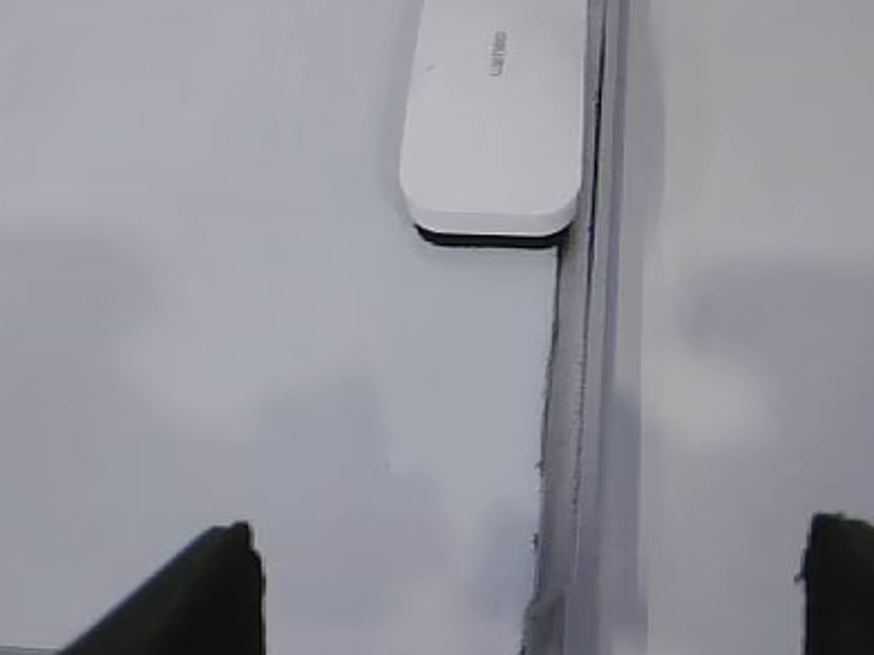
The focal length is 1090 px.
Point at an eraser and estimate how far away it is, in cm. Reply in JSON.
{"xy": [495, 97], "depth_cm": 38.0}
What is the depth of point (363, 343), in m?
0.36
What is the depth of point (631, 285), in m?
0.39
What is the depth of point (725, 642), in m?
0.31
